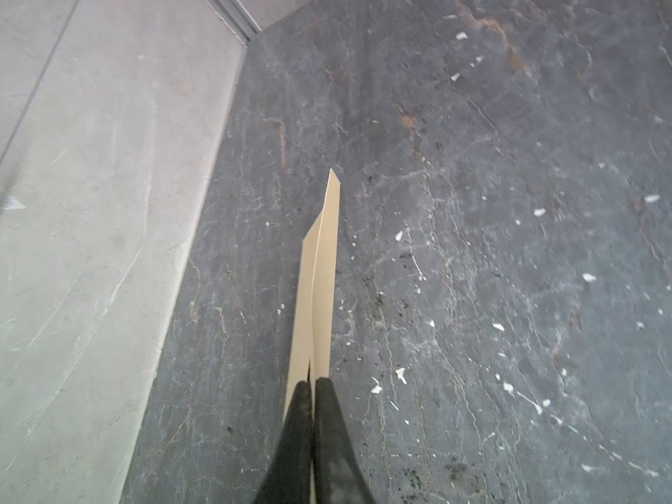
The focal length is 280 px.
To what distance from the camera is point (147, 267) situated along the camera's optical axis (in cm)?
41.2

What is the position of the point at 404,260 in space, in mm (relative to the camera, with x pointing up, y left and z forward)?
(-6, -61, 262)

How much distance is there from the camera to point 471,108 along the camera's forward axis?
0.268 metres

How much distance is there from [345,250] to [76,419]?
0.402m

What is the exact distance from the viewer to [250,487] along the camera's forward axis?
0.279 metres

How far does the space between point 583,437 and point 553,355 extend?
1.67 inches

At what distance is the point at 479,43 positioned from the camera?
280 millimetres

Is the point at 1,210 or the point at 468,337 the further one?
the point at 1,210

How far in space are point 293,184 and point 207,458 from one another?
1.027ft

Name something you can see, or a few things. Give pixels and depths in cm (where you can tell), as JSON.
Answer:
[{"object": "bench", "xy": [501, 262], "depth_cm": 22.5}, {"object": "envelope", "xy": [316, 283]}]

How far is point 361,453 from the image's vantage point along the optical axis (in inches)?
9.36

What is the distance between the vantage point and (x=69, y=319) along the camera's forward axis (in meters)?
0.336

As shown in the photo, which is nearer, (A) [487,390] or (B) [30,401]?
(A) [487,390]

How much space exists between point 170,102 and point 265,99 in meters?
0.158

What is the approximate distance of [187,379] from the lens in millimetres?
362

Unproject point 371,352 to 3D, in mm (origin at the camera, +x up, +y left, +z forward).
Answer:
(-81, -30, 255)

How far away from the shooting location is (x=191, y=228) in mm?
451

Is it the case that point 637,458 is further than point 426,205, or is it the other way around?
point 426,205
